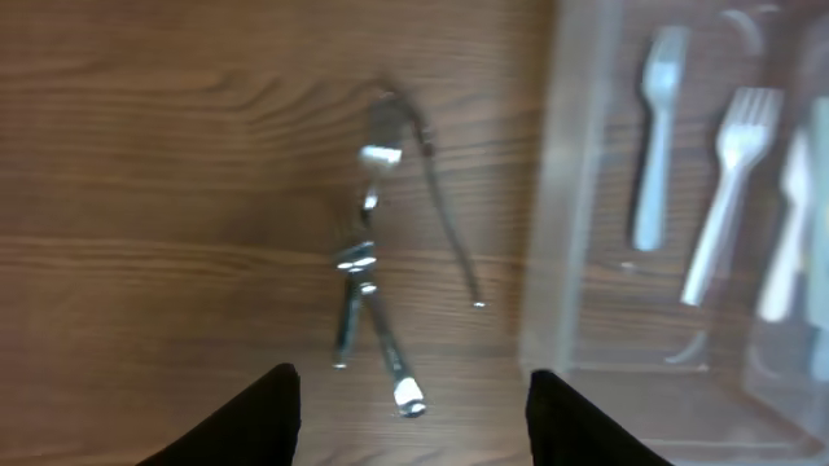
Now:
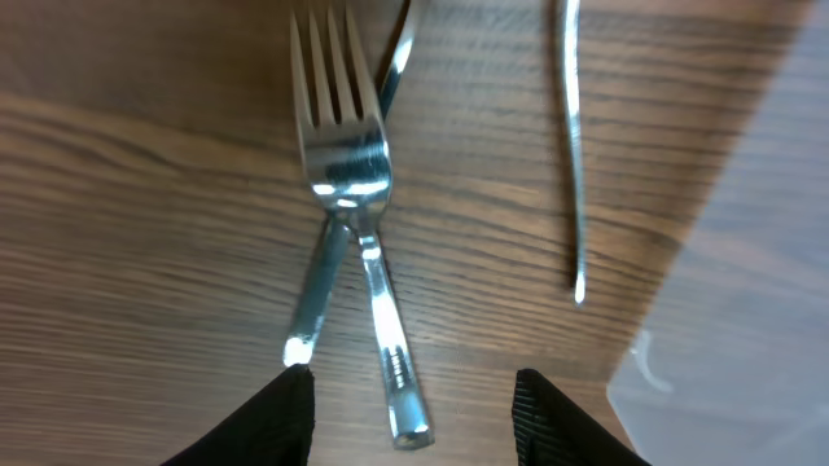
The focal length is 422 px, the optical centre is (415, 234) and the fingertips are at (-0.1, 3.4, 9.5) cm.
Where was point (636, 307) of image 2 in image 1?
[516, 307]
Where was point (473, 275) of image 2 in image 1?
[424, 300]
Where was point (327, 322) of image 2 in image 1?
[354, 337]
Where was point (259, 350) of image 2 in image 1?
[319, 358]
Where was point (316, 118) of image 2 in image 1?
[342, 233]
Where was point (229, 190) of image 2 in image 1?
[300, 273]
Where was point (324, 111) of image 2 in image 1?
[345, 230]
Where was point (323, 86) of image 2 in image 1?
[343, 221]
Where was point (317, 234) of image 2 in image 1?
[343, 289]
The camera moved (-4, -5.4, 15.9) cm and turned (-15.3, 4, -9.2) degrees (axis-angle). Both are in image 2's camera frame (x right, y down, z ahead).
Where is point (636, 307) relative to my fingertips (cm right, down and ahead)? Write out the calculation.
Same point in image 1: (516, 307)
Lens distortion: small
Corrected for the turn = (516, 307) rotated by (15.3, -4, 9.2) degrees = (480, 206)
Parallax in x = 480 - 636 = -156 px
Pixels from centre = 480 - 415 = 65 px
Depth = (focal length * move right - pixels from centre * move ahead) / parallax = (422 * (-4) - 65 * 15.9) / (-156) = (-1688 - 1033.5) / (-156) = -2721.5 / (-156) = 17.4 cm
Right of the camera = (x - centre x) * depth / focal length = (636 - 415) * 17.4 / 422 = 9.1 cm
Down from the camera = (y - centre y) * depth / focal length = (307 - 234) * 17.4 / 422 = 3.0 cm
From the fingertips = (right, down, depth) - fingertips = (9.1, 3.0, 17.4) - (-0.1, 3.4, 9.5) = (9.2, -0.4, 7.9) cm
Would closing now pinch that exact spot? no
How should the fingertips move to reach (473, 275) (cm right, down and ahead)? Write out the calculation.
Same point in image 1: (424, 300)
Lens distortion: small
Corrected for the turn = (424, 300) rotated by (15.3, -4, 9.2) degrees = (393, 185)
Parallax in y = 185 - 275 = -90 px
Pixels from centre = 185 - 234 = -49 px
Depth = (focal length * move down - pixels from centre * move ahead) / parallax = (422 * (-5.4) - (-49) * 15.9) / (-90) = (-2278.8 - (-779.1)) / (-90) = -1499.7 / (-90) = 16.7 cm
Right of the camera = (x - centre x) * depth / focal length = (473 - 415) * 16.7 / 422 = 2.3 cm
Down from the camera = (y - centre y) * depth / focal length = (275 - 234) * 16.7 / 422 = 1.6 cm
From the fingertips = (right, down, depth) - fingertips = (2.3, 1.6, 16.7) - (-0.1, 3.4, 9.5) = (2.4, -1.8, 7.2) cm
Would closing now pinch that exact spot? no
